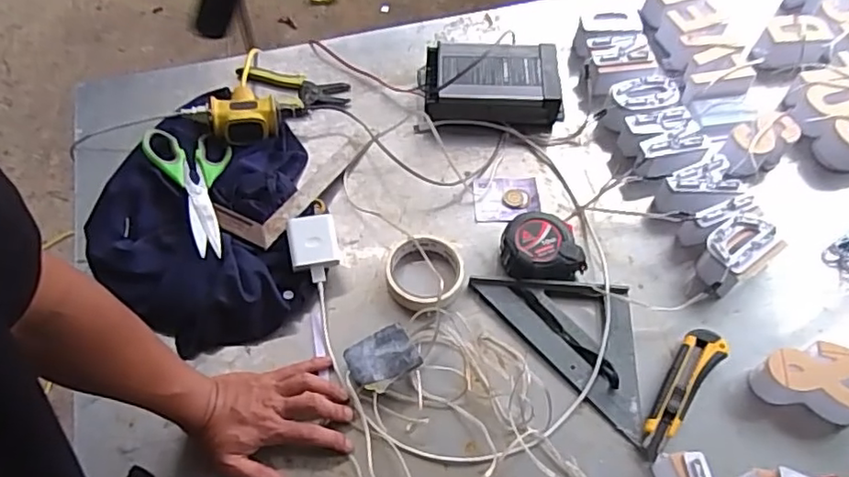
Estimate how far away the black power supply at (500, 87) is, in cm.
82.7
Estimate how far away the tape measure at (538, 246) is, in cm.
70.3
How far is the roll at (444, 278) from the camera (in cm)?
69.4
